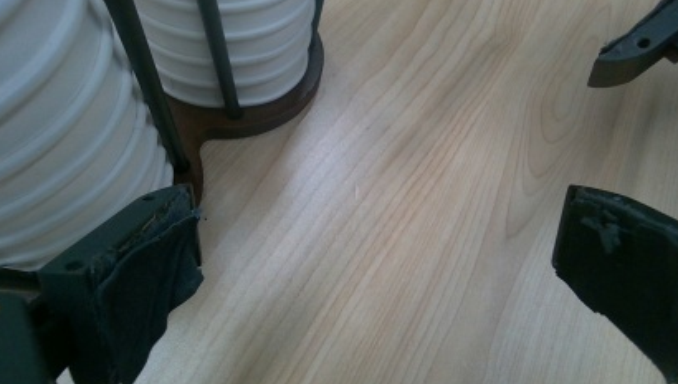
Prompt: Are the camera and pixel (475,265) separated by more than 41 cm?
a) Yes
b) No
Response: b

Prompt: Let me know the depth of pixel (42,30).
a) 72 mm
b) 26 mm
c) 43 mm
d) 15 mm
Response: a

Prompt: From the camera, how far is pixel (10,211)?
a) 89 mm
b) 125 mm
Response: a

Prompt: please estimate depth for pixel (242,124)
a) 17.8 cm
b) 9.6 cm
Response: a

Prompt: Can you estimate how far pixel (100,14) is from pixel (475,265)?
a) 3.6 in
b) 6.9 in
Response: b

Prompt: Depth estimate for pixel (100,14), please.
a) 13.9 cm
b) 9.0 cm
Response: b

